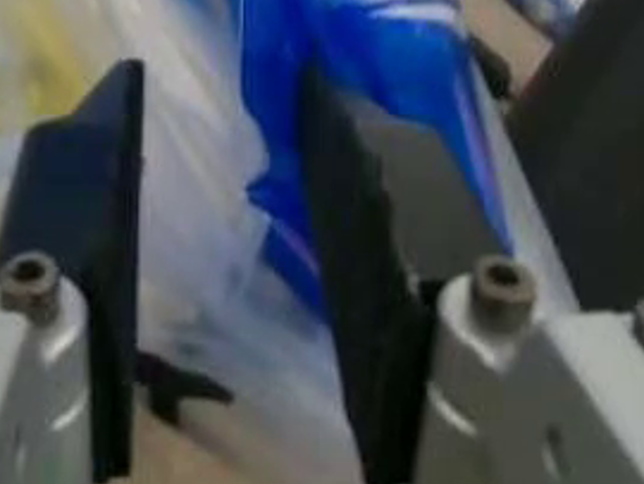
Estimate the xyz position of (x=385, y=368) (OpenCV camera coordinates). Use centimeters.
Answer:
(0.7, 1.1, 10.1)

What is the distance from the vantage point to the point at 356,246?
11.2 cm

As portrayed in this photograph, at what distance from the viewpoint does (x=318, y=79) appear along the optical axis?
0.132 meters

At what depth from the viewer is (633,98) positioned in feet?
2.237

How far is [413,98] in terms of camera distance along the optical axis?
0.151 metres

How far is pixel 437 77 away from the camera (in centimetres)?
15.3

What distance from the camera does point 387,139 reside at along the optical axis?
0.379 ft

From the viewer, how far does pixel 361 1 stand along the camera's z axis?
5.61 inches

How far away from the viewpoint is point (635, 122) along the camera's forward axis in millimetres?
683

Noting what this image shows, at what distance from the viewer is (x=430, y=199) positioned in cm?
10.8
